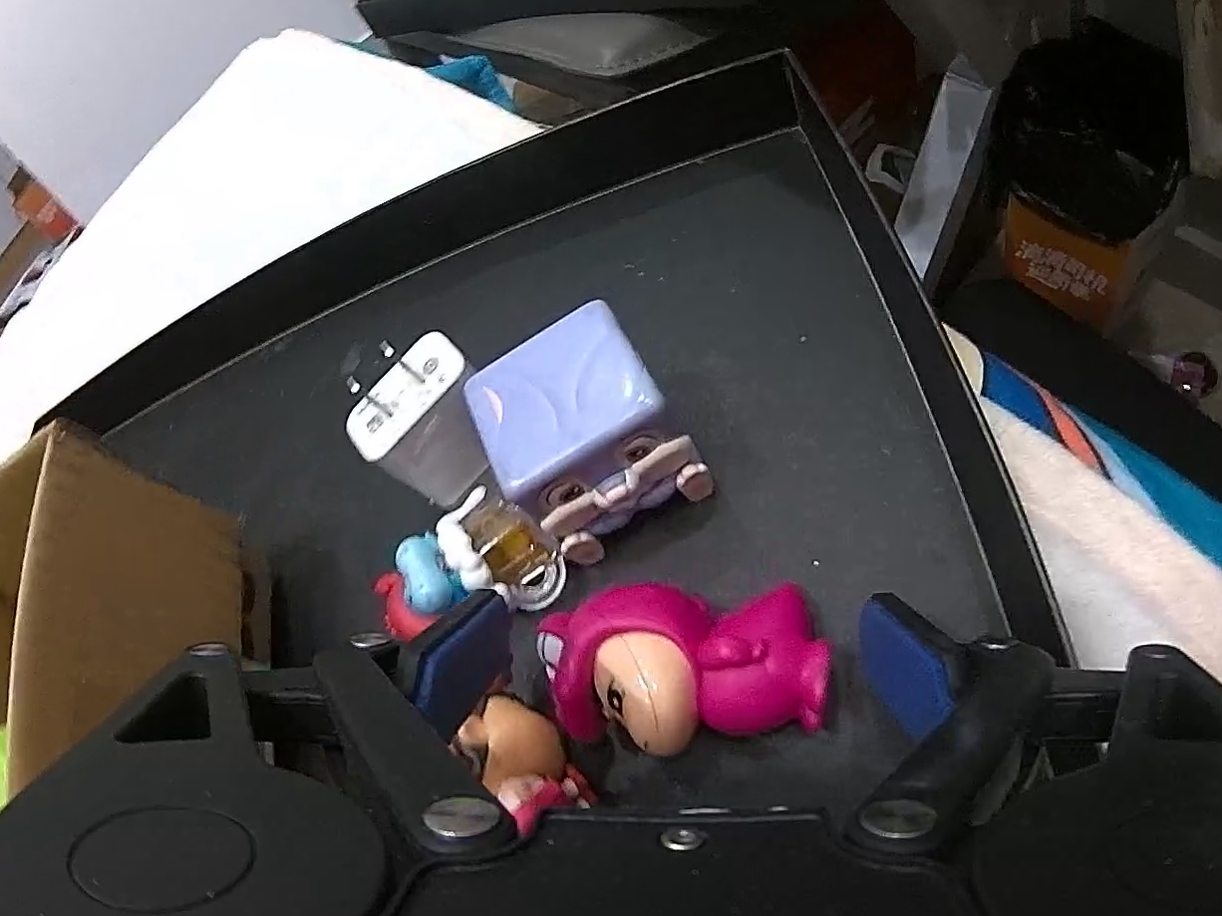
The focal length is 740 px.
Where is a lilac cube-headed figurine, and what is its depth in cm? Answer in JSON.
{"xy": [569, 413], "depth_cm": 17.5}
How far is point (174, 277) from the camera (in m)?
0.372
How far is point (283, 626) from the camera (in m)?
0.225
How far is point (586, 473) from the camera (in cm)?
17.8
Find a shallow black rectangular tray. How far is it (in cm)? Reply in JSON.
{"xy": [708, 206], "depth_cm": 25.0}
